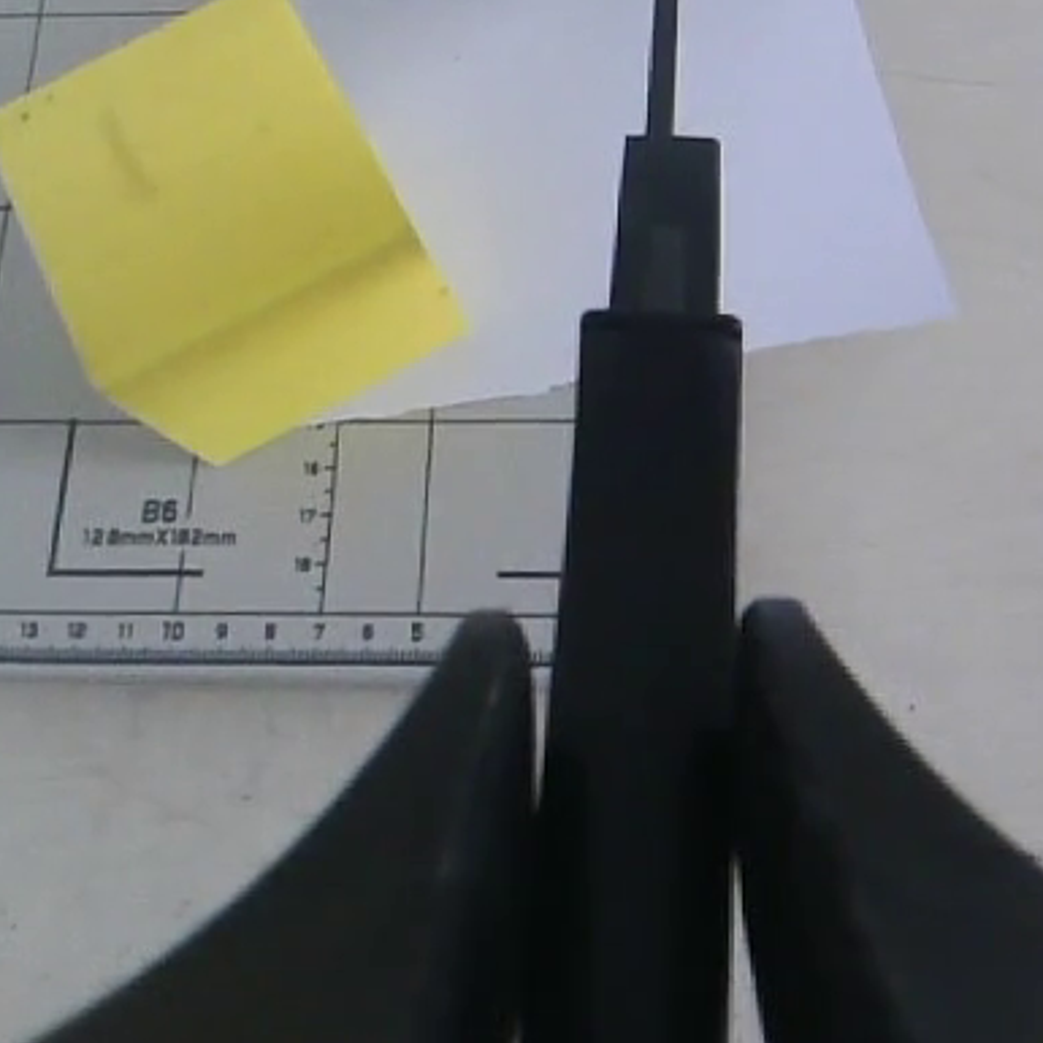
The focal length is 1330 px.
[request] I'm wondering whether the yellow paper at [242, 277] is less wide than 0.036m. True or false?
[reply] false
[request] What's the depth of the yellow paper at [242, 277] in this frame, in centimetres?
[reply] 23.2cm
